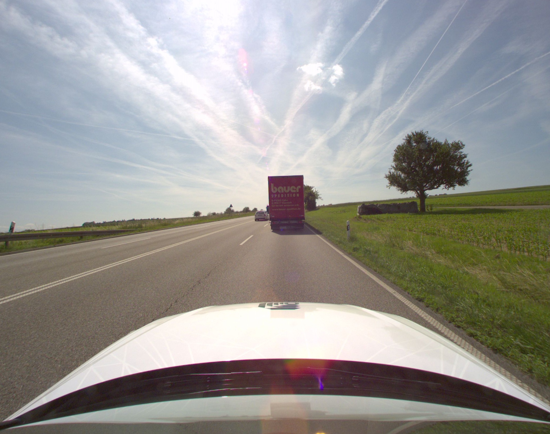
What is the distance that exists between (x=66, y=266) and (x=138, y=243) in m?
5.65

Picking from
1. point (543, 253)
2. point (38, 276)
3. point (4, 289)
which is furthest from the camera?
point (543, 253)

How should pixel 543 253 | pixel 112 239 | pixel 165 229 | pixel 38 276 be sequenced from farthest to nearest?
1. pixel 165 229
2. pixel 112 239
3. pixel 543 253
4. pixel 38 276

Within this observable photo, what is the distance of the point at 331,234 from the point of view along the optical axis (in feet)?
43.8

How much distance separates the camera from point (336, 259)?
7.44m

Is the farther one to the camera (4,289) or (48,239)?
(48,239)

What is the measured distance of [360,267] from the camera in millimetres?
6492

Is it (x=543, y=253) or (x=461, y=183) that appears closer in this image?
(x=543, y=253)

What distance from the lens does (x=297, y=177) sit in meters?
17.4

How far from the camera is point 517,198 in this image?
148 feet

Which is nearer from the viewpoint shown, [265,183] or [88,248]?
[88,248]

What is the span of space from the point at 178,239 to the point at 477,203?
168 ft

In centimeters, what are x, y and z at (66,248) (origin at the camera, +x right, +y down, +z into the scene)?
(-994, 149, 1193)

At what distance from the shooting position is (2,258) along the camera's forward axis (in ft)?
32.1

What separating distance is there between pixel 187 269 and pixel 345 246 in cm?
585

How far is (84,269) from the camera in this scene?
7.07m

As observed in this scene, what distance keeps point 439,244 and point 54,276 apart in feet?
40.9

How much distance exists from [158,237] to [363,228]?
45.3ft

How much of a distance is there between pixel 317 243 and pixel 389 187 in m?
30.2

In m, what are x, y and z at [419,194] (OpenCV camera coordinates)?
(21.22, -3.21, 36.45)

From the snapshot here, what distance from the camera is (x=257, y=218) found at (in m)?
33.9

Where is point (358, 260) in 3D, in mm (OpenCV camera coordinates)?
(2429, 1253, 7302)

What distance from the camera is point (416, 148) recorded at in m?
33.3
